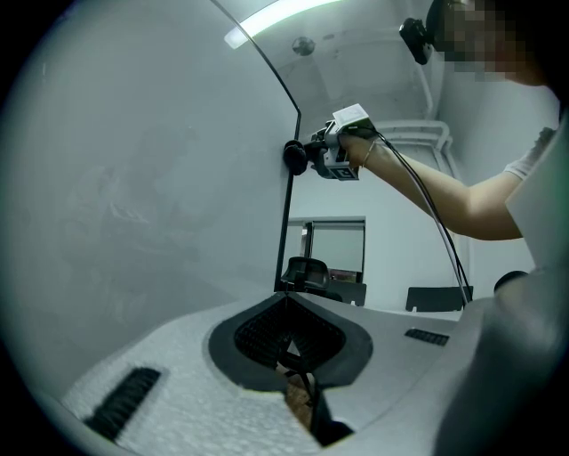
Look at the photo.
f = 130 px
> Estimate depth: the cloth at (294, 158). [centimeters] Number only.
31
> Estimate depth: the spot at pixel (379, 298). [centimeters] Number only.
121
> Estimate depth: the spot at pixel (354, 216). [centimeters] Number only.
159
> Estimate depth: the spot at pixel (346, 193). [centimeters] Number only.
169
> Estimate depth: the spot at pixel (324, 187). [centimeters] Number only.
186
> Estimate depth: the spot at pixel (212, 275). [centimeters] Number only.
16
